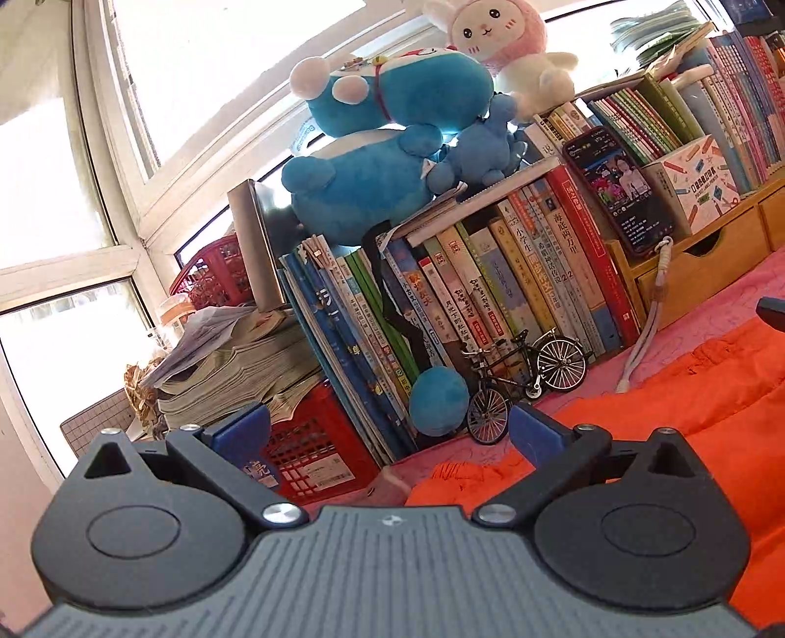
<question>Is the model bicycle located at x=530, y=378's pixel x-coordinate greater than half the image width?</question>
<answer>yes</answer>
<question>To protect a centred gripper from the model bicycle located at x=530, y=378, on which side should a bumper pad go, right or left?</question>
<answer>right</answer>
